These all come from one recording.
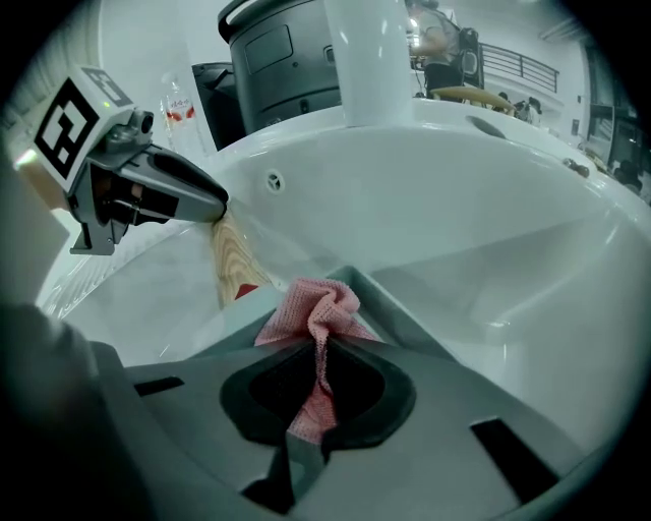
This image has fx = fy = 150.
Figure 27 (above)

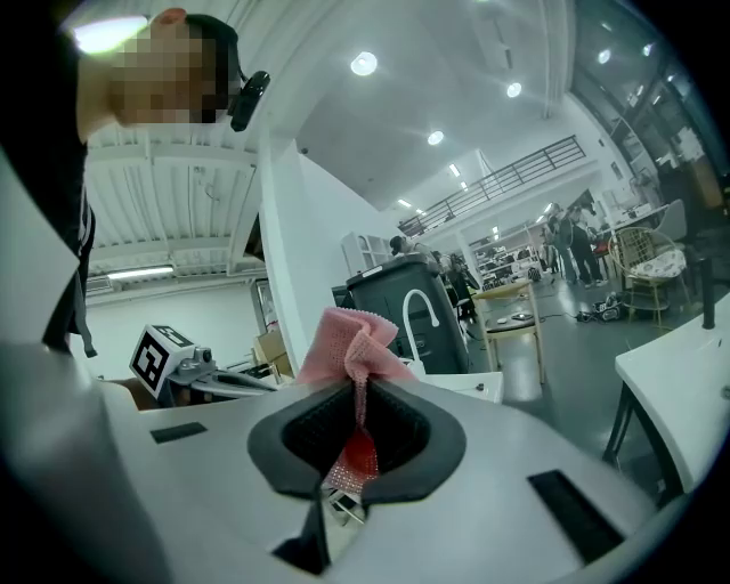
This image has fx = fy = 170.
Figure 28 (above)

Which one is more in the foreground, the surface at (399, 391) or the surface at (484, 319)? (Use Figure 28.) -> The surface at (399, 391) is closer.
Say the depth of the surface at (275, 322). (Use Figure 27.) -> I'd estimate 10.7 cm.
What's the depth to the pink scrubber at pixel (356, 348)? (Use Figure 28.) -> Close to 10.4 cm.
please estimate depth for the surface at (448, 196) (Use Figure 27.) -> Approximately 7.7 cm.
